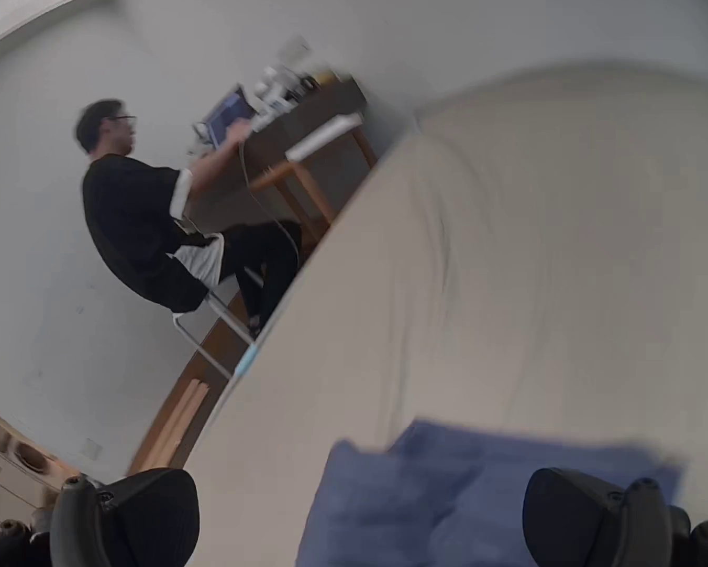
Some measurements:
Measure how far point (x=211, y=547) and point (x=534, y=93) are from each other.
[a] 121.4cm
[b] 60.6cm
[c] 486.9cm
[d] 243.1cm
a
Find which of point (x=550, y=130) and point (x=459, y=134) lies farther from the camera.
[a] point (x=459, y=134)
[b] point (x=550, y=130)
a
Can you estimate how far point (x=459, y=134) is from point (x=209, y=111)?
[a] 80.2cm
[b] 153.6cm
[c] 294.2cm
b
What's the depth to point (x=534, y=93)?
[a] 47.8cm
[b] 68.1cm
b
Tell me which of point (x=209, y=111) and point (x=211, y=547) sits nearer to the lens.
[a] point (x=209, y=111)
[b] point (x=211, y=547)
b
